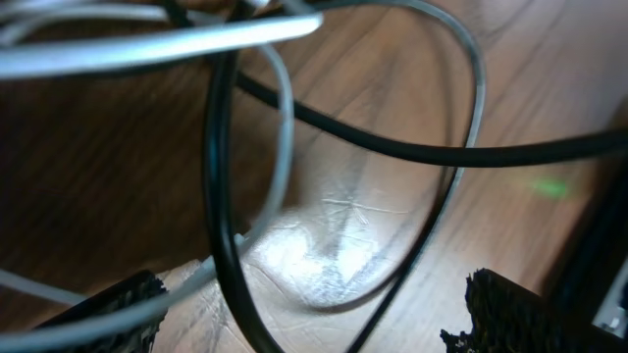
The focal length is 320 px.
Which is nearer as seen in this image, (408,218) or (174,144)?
(174,144)

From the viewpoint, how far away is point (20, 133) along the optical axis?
0.291 feet

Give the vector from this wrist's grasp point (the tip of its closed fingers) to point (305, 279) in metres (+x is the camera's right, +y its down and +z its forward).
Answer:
(-0.004, 0.010, 0.041)

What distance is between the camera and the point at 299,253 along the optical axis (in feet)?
0.44

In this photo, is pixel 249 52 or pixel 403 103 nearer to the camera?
pixel 249 52

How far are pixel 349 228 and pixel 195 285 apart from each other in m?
0.07

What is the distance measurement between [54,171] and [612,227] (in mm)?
312

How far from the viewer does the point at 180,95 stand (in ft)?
0.34

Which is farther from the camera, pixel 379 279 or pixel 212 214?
pixel 379 279

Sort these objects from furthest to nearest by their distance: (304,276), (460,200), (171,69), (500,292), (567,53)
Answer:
(567,53) → (460,200) → (304,276) → (171,69) → (500,292)

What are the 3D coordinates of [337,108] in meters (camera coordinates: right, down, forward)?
(0.008, -0.028, 0.130)

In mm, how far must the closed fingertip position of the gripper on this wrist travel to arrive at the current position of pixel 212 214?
45

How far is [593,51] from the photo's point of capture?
0.20 m

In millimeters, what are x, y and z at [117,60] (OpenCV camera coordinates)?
(-60, -35, 96)

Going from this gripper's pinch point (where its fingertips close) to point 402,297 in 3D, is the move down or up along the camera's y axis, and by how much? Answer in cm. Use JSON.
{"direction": "down", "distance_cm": 2.8}

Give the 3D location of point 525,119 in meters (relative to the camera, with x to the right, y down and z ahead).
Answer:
(0.120, -0.033, 0.182)

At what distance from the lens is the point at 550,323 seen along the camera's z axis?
6.5 centimetres

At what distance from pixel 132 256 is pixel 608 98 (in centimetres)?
29.5

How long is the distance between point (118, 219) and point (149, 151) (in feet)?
0.08

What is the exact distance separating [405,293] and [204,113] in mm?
129

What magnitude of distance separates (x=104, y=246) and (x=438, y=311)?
0.533 feet

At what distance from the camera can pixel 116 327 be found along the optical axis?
7.6 centimetres

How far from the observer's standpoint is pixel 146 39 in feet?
0.32

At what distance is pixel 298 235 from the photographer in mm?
131

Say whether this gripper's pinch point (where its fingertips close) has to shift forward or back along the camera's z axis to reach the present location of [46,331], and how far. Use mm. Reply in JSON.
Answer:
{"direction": "back", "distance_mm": 37}

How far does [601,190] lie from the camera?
23.1 centimetres

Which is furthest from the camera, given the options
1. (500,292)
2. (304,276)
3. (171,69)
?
(304,276)
